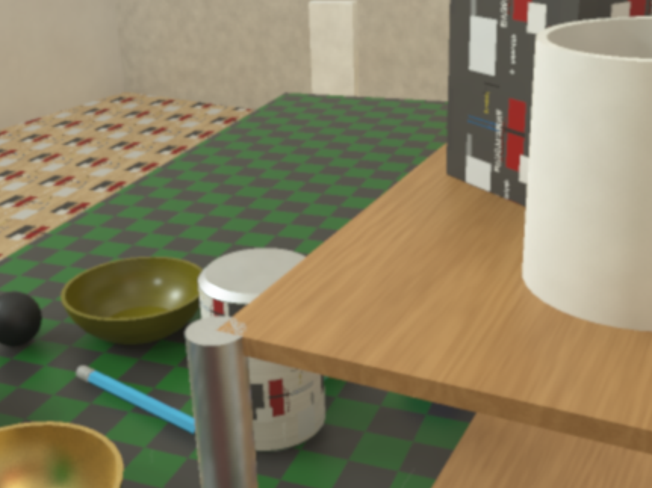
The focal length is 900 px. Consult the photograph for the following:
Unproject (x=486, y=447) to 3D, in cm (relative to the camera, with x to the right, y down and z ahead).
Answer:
(9.6, 12.3, 54.6)

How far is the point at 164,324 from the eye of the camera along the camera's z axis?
2.161 feet

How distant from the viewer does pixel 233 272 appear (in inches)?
21.31

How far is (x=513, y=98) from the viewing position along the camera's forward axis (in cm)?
35.1

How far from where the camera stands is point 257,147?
1.159 metres

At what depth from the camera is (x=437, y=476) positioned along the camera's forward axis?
0.532 meters

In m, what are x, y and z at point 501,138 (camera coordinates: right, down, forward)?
(0.070, -0.042, 0.362)

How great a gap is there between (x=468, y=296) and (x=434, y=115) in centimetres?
100.6

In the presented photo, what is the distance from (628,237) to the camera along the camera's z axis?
10.11 inches

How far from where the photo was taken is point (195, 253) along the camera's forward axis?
2.780 ft

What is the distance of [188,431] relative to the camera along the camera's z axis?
1.884 ft
